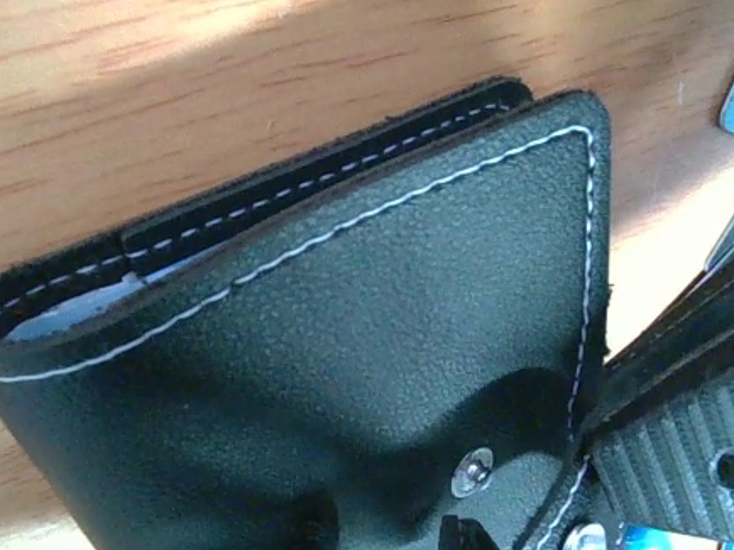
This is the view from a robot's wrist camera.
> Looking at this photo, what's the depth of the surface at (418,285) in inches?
3.1 inches
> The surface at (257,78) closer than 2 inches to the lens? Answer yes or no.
no
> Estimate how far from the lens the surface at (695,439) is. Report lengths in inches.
3.2 inches
